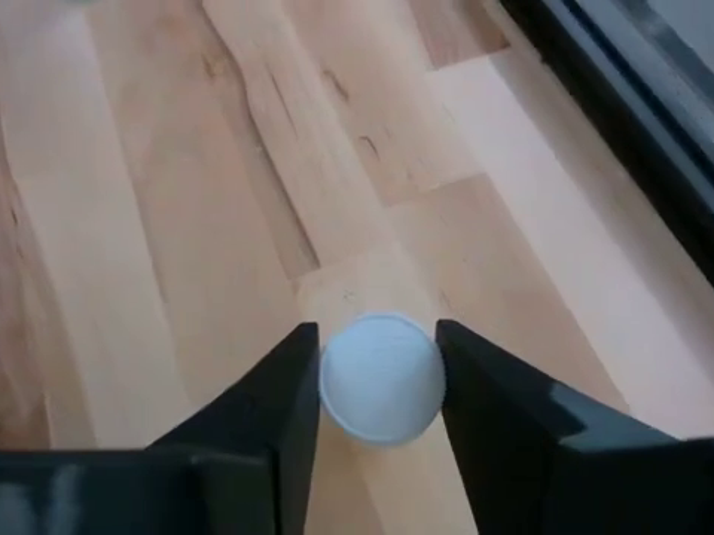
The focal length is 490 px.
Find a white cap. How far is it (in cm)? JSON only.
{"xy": [381, 363], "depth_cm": 9.9}
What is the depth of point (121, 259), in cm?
17.9
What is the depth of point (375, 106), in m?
0.209
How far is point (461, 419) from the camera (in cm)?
8.8
